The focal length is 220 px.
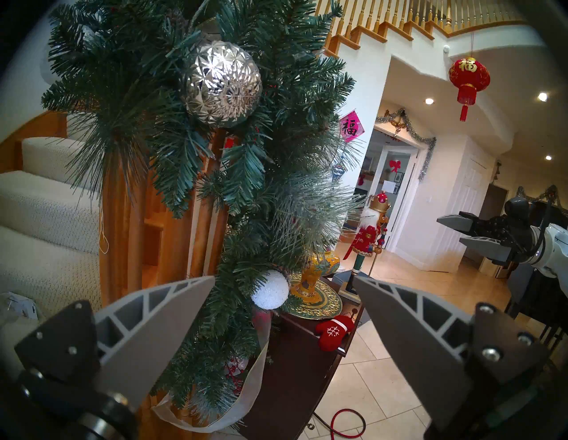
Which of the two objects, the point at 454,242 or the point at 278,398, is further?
the point at 454,242

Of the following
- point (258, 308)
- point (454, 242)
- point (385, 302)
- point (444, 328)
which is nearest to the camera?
point (444, 328)

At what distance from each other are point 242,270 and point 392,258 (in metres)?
4.074

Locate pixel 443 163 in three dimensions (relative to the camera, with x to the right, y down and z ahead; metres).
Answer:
(2.695, -0.963, 3.312)

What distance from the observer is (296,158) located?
0.280m

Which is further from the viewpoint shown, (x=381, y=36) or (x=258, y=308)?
(x=381, y=36)

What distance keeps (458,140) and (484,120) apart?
74.0cm

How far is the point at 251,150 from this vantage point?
0.804 ft

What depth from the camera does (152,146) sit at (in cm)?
20.8

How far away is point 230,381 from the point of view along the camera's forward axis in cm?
42.6

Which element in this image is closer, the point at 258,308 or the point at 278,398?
the point at 258,308

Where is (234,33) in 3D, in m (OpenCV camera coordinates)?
(-0.049, -0.188, 0.188)

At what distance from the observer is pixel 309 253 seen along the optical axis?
312mm

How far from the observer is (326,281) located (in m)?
0.808

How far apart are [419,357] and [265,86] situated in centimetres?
26.6

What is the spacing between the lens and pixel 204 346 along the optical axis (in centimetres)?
34.7

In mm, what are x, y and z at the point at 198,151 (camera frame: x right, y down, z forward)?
(-87, -71, 215)

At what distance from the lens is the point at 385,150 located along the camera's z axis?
4.174 m

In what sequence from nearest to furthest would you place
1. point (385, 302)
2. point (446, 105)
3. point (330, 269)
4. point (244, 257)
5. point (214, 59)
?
point (385, 302), point (214, 59), point (244, 257), point (330, 269), point (446, 105)

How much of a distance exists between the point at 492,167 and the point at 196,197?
5.242 metres

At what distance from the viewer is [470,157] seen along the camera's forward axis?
309.7 centimetres

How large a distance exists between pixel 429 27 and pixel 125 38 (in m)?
3.014

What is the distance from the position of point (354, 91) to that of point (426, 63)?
972mm
